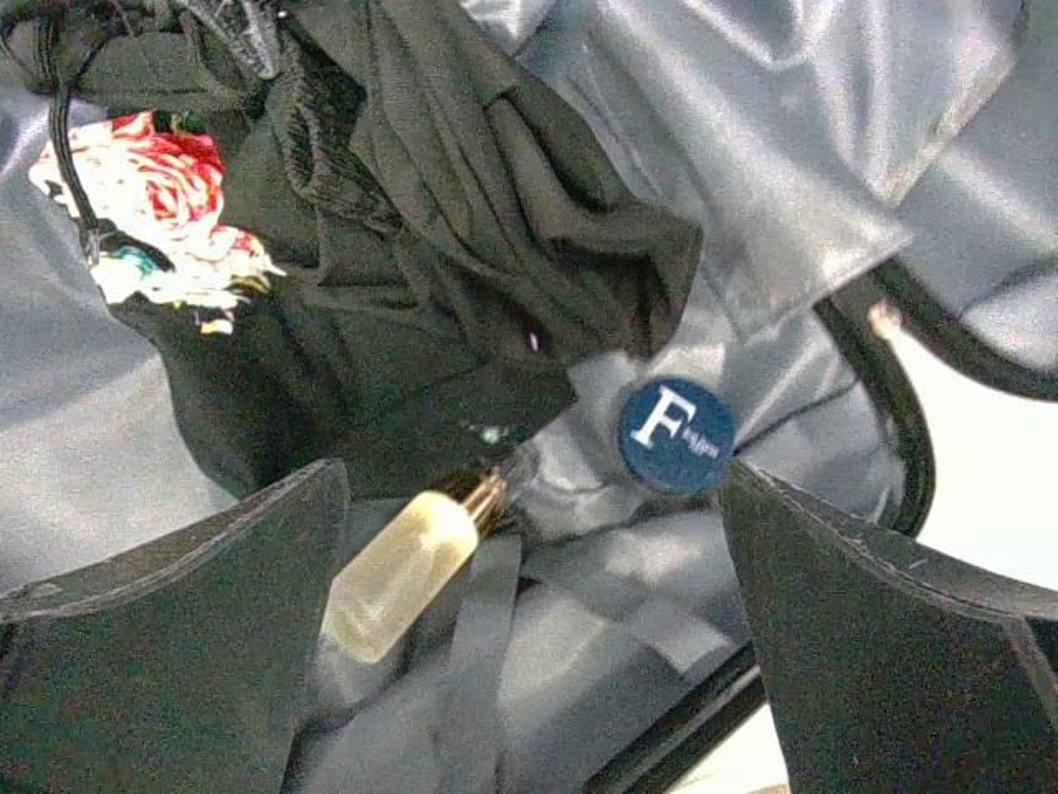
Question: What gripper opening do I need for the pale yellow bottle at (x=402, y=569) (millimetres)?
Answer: Roughly 36 millimetres.

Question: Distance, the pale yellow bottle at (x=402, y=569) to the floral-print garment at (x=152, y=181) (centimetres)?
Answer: Roughly 21.7 centimetres.

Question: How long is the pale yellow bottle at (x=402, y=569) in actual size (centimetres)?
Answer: Roughly 9.6 centimetres.

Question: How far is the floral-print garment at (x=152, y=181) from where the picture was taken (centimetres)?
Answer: Roughly 30.3 centimetres.

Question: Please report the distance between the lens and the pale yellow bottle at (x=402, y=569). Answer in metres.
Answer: Roughly 0.275 metres.

